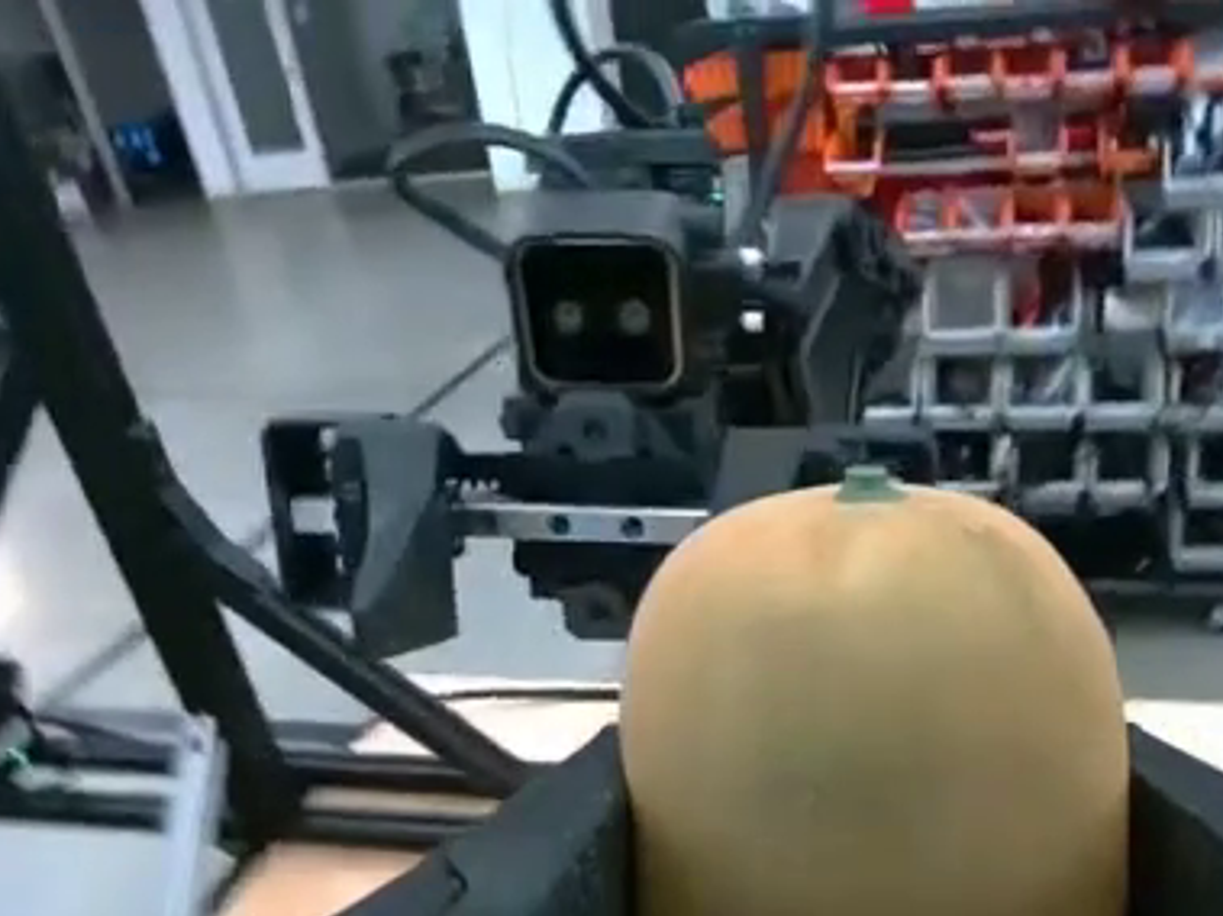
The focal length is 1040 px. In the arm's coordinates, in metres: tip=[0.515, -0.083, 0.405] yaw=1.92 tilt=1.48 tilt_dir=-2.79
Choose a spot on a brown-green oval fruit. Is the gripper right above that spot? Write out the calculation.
Brown-green oval fruit: pixel (869, 804)
Where the gripper would land: (861, 761)
Error right in the image: about -0.002 m
Error up in the image: about -0.026 m
Image right, in the arm's axes = (cos(yaw), sin(yaw)) = (cos(1.92), sin(1.92)) = (-0.342, 0.940)
Image up, in the arm's axes = (-sin(yaw), cos(yaw)) = (-0.940, -0.342)
Move = error right * image right + error up * image up = -0.002 * (-0.342, 0.940) + (-0.026) * (-0.940, -0.342) = (0.025, 0.007) m
Goal = tip + move = (0.515, -0.083) + (0.025, 0.007) = (0.540, -0.076) m
Length of the move = sqrt(0.025^2 + 0.007^2) = 0.026 m
Lined up (within 0.02 m)? 0.026 >= 0.02, so no
